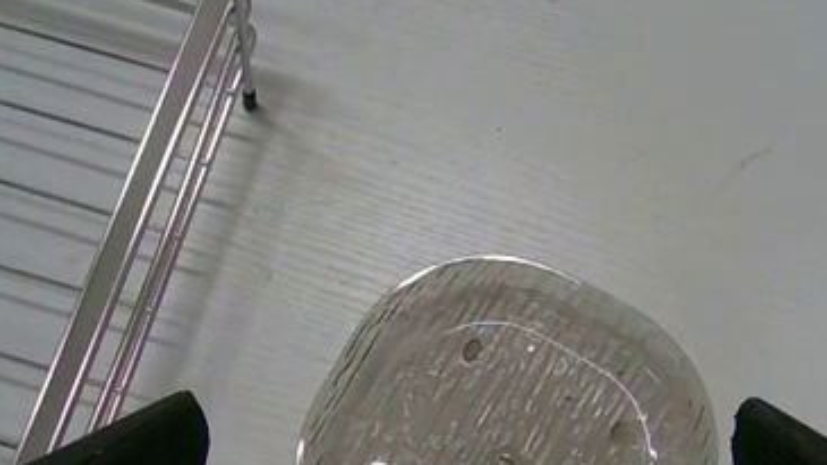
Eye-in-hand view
fingertip-to-rack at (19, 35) distance (cm): 32.6
